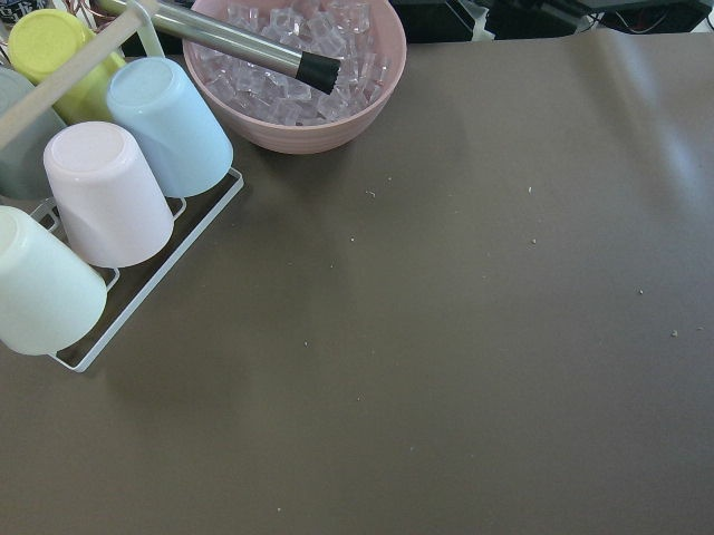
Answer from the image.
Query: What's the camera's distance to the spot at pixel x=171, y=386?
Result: 44.0 cm
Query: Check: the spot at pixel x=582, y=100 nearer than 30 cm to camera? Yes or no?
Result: no
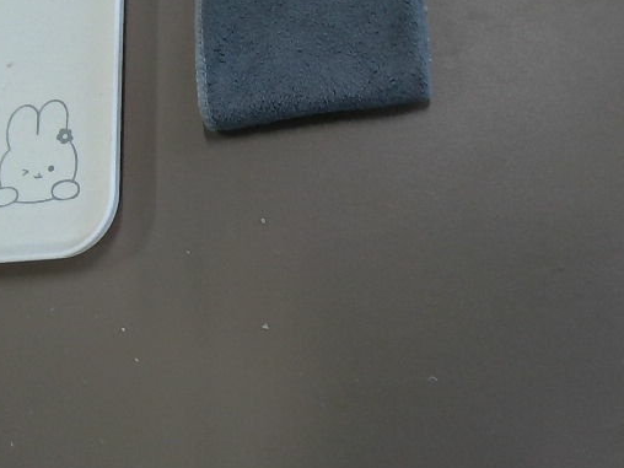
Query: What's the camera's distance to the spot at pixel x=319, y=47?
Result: 30.4 cm
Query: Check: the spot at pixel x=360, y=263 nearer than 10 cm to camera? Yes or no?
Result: no
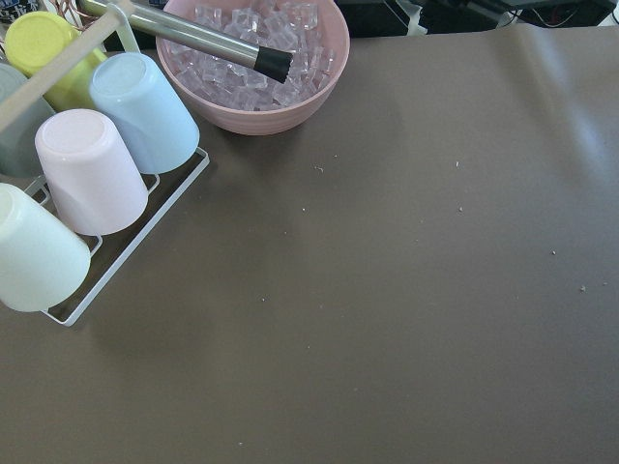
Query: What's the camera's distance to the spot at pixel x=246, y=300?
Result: 46.2 cm
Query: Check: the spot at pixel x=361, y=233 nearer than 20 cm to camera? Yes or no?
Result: no
